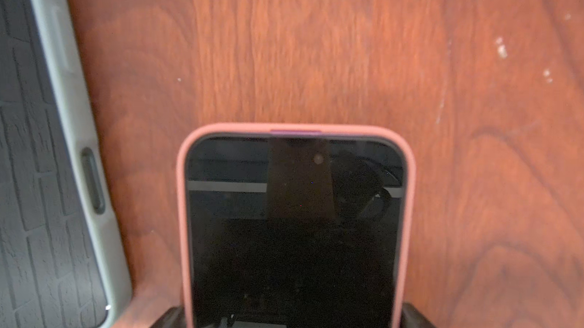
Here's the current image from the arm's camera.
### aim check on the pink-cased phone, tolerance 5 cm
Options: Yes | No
No

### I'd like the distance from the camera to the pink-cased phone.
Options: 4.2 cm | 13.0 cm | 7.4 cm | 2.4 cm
7.4 cm

